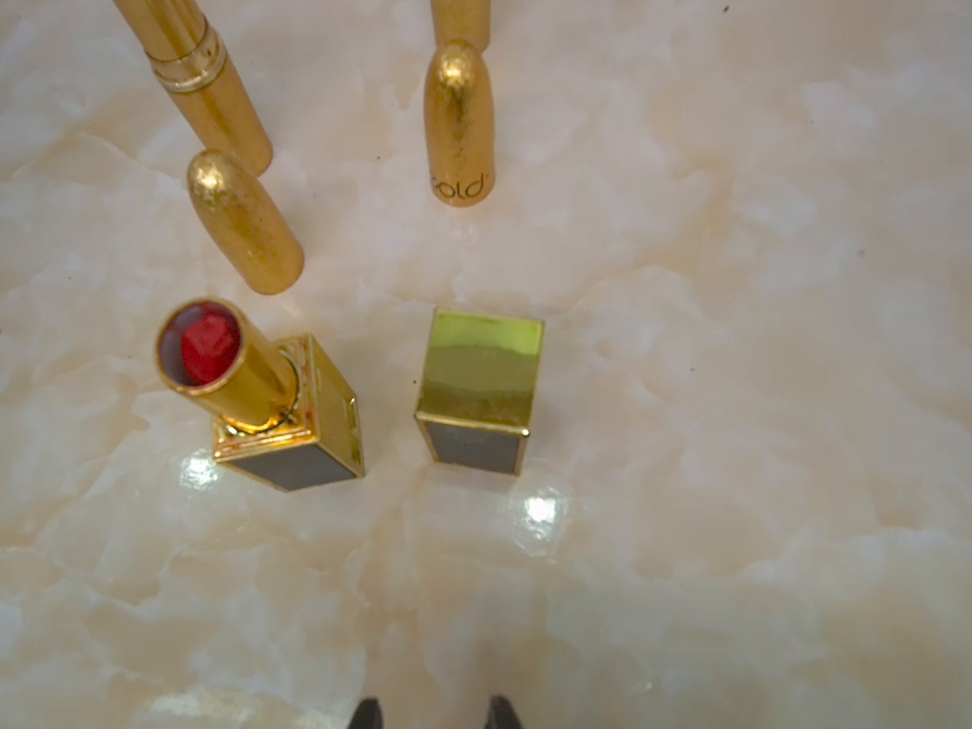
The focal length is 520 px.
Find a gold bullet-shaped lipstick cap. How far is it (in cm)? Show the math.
Position in the image: (241, 216)
Opposite edges: (214, 241), (272, 200)
Size in pixels = sqrt((272 - 214)^2 + (241 - 200)^2) = 71 px
True size ≈ 1.8 cm
Distance from the camera = focal length * true size / size in pixels = 520 * 1.8 / 71 = 13.2 cm
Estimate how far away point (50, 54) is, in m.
0.19
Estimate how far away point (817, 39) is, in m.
0.15
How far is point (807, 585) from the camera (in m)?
0.12
